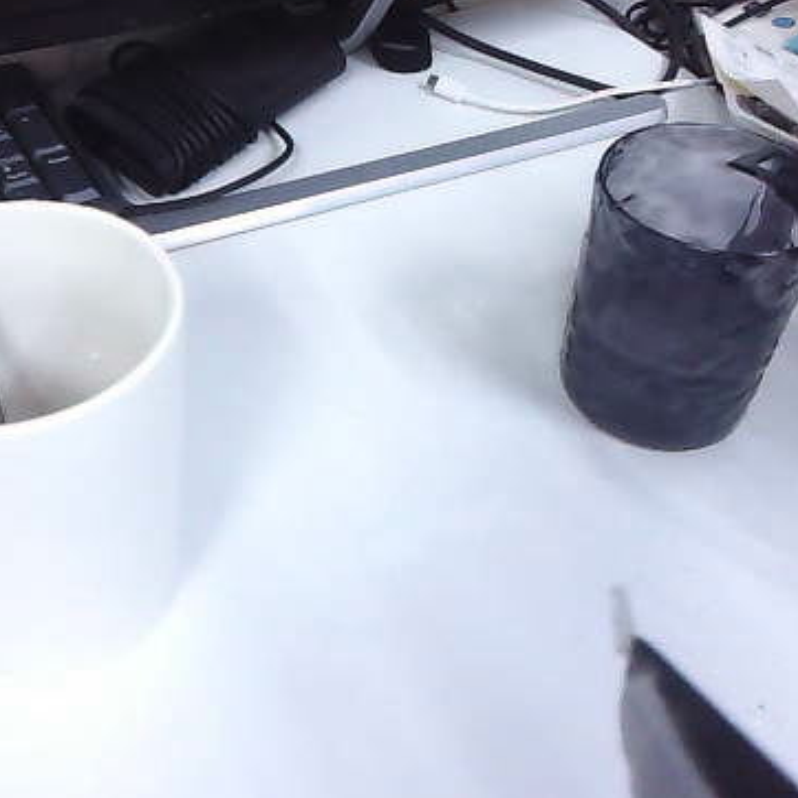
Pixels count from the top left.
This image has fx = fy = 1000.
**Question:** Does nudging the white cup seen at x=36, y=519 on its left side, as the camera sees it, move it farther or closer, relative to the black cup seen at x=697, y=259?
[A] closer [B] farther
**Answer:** [A] closer

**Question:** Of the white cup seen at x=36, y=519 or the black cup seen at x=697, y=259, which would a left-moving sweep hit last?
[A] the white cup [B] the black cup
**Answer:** [A] the white cup

